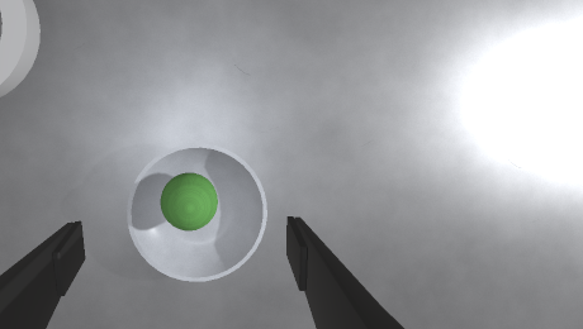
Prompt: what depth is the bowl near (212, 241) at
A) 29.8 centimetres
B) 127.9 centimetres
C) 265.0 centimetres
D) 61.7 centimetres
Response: A)

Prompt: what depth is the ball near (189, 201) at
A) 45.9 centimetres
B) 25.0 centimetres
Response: B)

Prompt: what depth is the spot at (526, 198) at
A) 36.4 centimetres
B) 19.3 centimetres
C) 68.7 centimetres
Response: A)

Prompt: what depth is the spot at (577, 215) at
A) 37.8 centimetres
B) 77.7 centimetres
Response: A)

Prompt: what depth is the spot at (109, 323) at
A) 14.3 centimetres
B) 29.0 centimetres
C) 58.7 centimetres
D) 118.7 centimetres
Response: B)

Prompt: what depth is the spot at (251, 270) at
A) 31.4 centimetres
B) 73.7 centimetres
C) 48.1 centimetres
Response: A)

